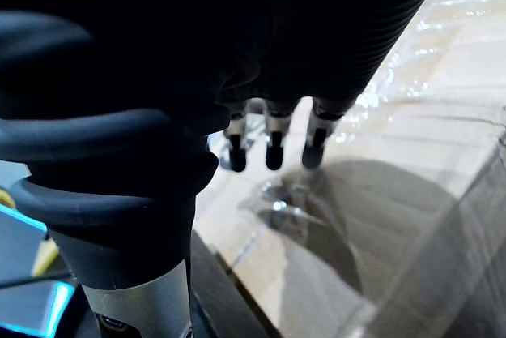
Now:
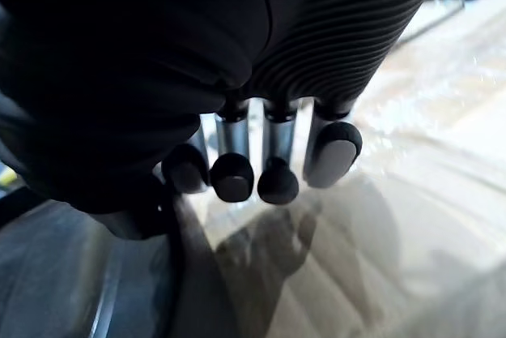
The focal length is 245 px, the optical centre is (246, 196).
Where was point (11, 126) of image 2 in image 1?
on the gripper
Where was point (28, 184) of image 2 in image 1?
on the gripper
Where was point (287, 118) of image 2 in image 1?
on the gripper
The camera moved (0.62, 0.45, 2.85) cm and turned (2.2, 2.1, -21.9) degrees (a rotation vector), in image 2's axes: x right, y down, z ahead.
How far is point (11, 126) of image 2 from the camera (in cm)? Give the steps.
In image 1: it moves with the camera, so can't triangulate
Depth ≈ 4.9 cm
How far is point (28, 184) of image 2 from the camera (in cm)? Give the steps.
In image 1: it moves with the camera, so can't triangulate
Depth ≈ 6.0 cm
